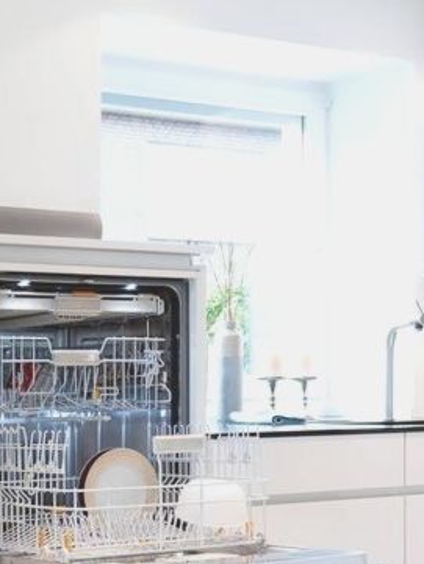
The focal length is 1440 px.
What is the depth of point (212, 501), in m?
3.01
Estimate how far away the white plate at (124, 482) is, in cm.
327.1
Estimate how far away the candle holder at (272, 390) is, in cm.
469.5
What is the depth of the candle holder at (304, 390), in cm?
475.4
